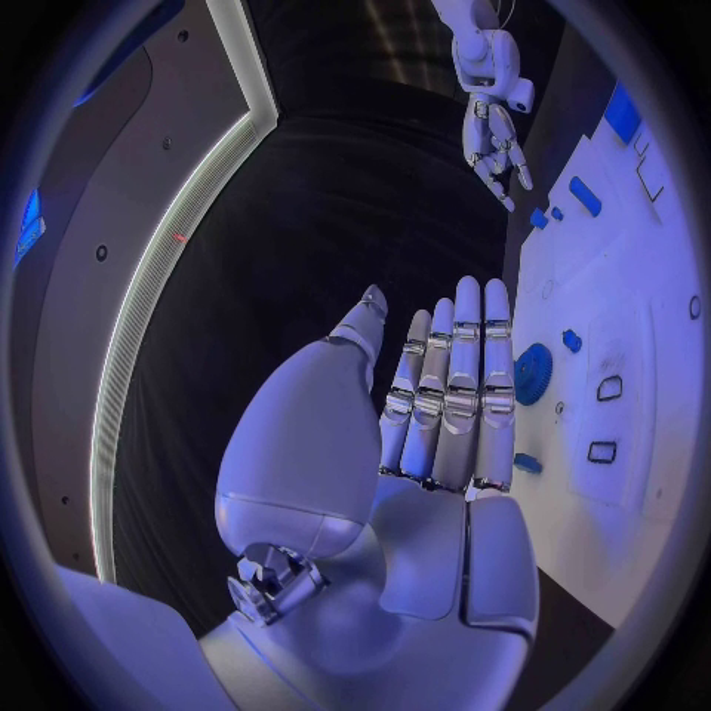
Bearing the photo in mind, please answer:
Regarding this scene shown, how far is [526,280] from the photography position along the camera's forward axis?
25.5cm

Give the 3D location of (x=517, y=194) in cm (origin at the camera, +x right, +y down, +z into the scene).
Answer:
(40.7, -33.5, 35.1)

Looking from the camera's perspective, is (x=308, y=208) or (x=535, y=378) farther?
(x=308, y=208)

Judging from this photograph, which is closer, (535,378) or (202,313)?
(535,378)

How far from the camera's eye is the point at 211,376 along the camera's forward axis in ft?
2.114

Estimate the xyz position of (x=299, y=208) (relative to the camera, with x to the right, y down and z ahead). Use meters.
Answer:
(-0.264, -0.527, 0.769)

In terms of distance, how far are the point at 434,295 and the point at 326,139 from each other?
973 millimetres

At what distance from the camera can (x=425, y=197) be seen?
72.7 cm

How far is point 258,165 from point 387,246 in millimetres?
952

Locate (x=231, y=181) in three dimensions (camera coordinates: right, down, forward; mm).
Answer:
(-784, -863, 894)

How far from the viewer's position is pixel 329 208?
75.1 cm

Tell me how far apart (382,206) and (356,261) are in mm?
249

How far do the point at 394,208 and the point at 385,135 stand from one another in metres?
0.519

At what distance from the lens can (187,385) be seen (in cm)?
64.2

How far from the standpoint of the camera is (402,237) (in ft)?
2.272

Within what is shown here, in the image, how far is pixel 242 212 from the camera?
810 mm

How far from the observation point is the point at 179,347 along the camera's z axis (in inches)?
26.85

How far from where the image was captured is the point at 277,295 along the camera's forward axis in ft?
2.253

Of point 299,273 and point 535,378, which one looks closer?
point 535,378

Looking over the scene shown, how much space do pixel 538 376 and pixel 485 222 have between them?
77.8cm

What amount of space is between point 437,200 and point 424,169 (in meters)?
0.190
